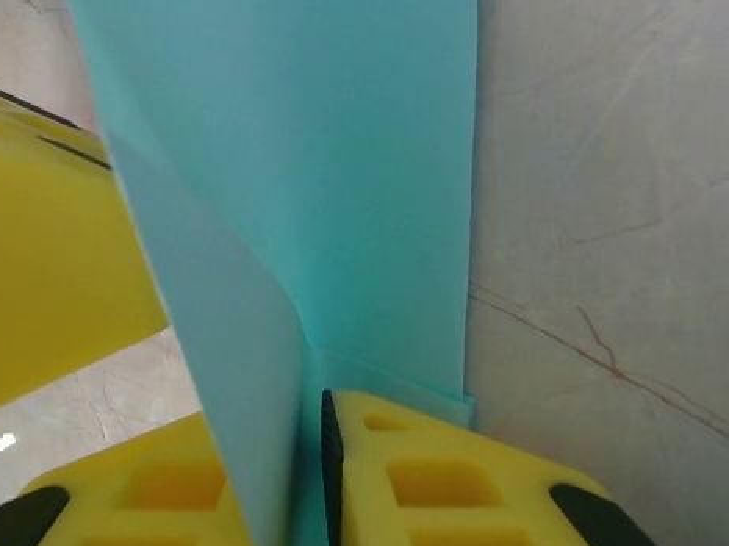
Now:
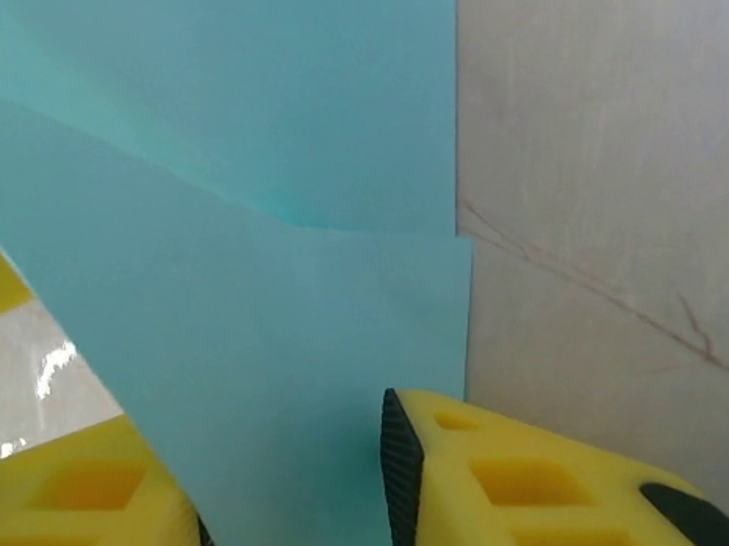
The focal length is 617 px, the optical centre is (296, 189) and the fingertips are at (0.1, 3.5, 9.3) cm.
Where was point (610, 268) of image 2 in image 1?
[511, 284]
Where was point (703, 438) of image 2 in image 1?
[621, 461]
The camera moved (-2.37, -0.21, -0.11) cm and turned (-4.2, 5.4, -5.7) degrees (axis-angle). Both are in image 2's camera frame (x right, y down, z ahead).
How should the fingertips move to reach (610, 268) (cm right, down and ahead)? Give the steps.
Same point in image 1: (511, 284)
Lens distortion: small
Without the rotation = (511, 284) rotated by (4.2, -5.4, 5.7) degrees = (438, 253)
Shift in x = 438 - 610 = -172 px
Pixels from centre = 438 - 296 = 142 px
Depth = (focal length * move right - pixels from centre * move ahead) / shift = (617 * (-2.37) - 142 * (-0.11)) / (-172) = (-1462.29 - (-15.62)) / (-172) = -1446.67 / (-172) = 8.4 cm
Right of the camera = (x - centre x) * depth / focal length = (610 - 296) * 8.4 / 617 = 4.3 cm
Down from the camera = (y - centre y) * depth / focal length = (268 - 189) * 8.4 / 617 = 1.1 cm
Offset = (right, down, depth) - fingertips = (4.3, 1.1, 8.4) - (0.1, 3.5, 9.3) = (4.2, -2.4, -0.9) cm
Between the fingers? no
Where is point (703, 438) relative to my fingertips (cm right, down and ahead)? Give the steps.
Same point in image 1: (621, 461)
Lens distortion: small
Without the rotation = (621, 461) rotated by (4.2, -5.4, 5.7) degrees = (518, 425)
Shift in x = 518 - 703 = -185 px
Pixels from centre = 518 - 296 = 222 px
Depth = (focal length * move right - pixels from centre * move ahead) / shift = (617 * (-2.37) - 222 * (-0.11)) / (-185) = (-1462.29 - (-24.42)) / (-185) = -1437.87 / (-185) = 7.8 cm
Right of the camera = (x - centre x) * depth / focal length = (703 - 296) * 7.8 / 617 = 5.1 cm
Down from the camera = (y - centre y) * depth / focal length = (438 - 189) * 7.8 / 617 = 3.1 cm
Offset = (right, down, depth) - fingertips = (5.1, 3.1, 7.8) - (0.1, 3.5, 9.3) = (5.0, -0.4, -1.5) cm
Between the fingers? no
